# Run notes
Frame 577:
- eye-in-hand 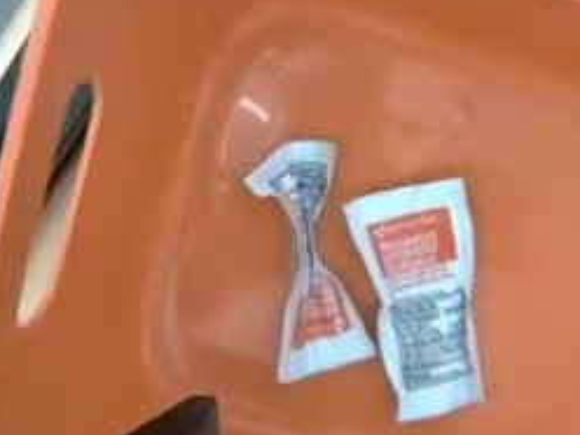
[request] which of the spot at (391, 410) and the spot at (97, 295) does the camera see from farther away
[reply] The spot at (391, 410)
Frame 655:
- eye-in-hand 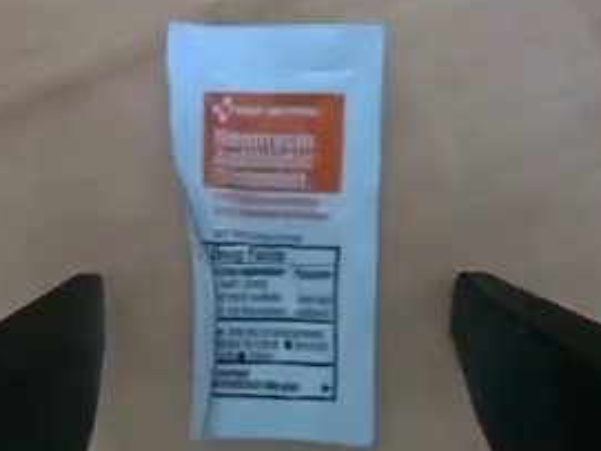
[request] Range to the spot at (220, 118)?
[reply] 0.106 meters
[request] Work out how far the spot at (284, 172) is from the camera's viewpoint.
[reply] 0.107 meters
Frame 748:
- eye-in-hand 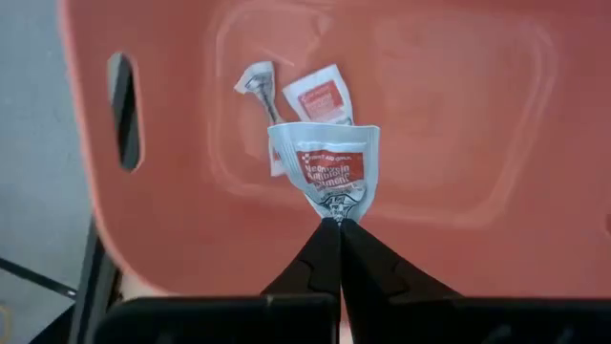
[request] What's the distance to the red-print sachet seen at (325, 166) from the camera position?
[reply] 0.109 meters
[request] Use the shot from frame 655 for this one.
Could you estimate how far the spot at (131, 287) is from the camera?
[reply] 0.108 meters
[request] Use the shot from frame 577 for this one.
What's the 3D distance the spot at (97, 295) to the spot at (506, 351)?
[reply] 0.105 meters
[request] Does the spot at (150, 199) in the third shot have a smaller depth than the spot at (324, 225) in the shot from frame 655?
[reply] No
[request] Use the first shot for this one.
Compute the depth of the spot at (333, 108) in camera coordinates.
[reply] 0.189 meters
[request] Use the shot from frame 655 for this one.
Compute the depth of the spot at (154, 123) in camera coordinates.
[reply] 0.106 meters
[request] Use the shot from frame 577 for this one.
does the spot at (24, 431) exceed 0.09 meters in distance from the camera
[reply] Yes
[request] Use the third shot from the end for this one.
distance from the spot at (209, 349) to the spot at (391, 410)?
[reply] 0.052 meters
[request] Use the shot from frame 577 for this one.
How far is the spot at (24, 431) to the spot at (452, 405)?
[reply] 0.109 meters
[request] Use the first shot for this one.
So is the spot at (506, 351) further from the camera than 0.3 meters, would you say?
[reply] No
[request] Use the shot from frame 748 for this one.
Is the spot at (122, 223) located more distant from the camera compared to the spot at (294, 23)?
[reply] No
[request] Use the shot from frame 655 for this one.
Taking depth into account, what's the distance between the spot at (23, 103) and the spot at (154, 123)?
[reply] 0.020 meters
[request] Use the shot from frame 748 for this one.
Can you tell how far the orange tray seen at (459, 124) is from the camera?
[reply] 0.162 meters
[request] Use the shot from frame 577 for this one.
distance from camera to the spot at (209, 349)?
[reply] 0.200 meters
